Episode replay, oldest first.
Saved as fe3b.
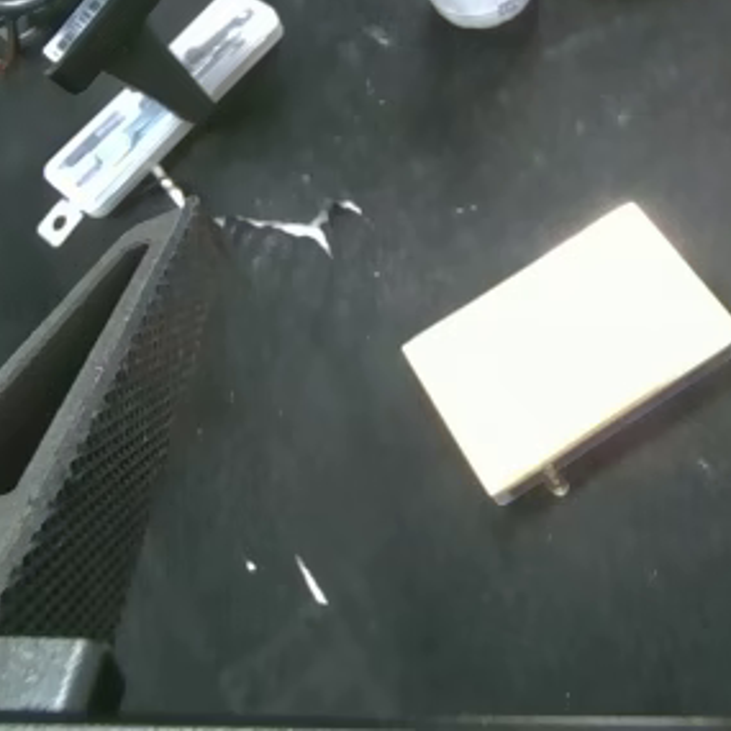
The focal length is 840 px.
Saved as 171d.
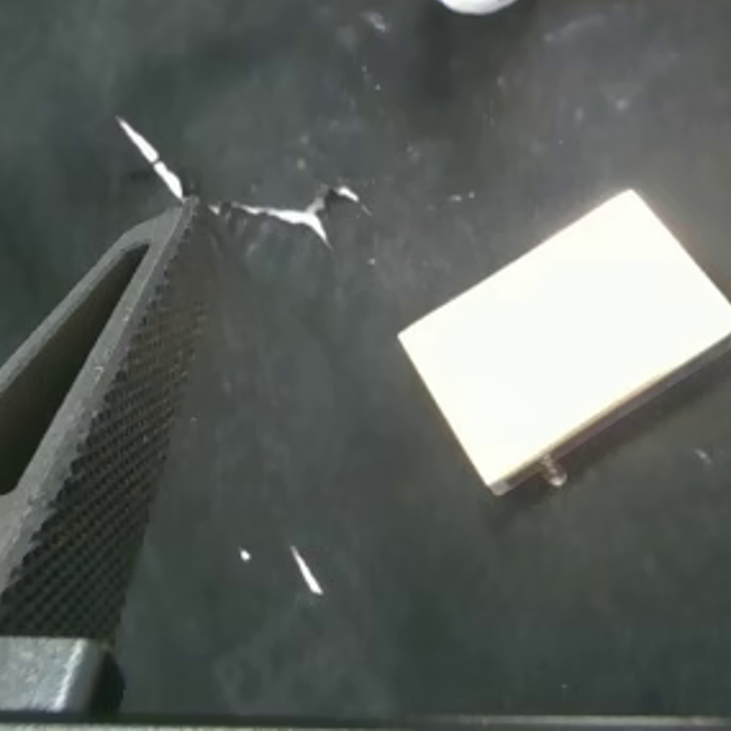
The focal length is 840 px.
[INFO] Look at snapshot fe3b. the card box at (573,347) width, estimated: 0.06 m
